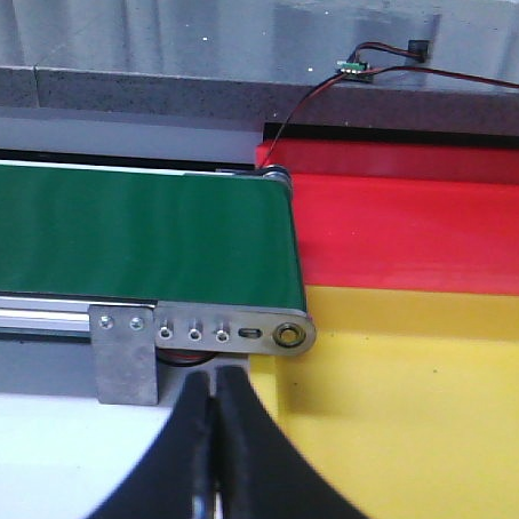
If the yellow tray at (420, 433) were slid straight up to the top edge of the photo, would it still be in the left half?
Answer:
No.
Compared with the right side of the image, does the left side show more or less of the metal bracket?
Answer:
More.
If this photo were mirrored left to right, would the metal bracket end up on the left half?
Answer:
No.
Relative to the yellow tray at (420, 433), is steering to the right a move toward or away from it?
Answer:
Toward.
